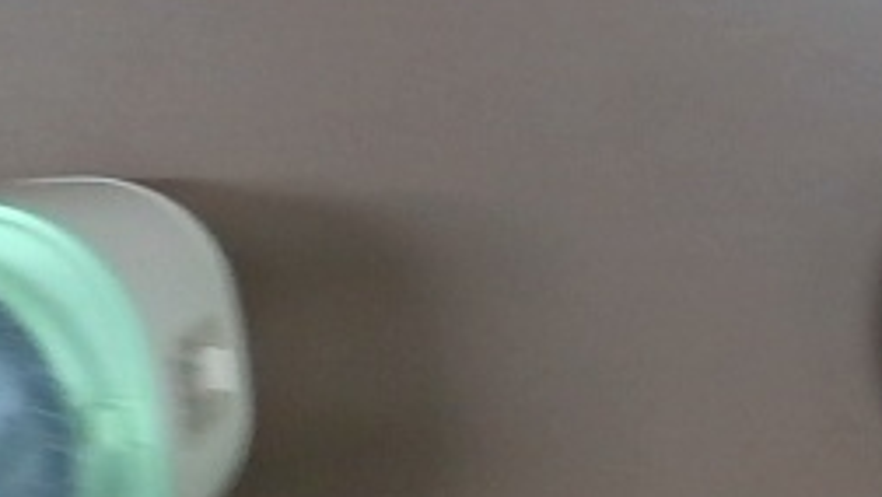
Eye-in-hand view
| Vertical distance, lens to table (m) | 0.596 |
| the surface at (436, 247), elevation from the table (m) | 0.000 |
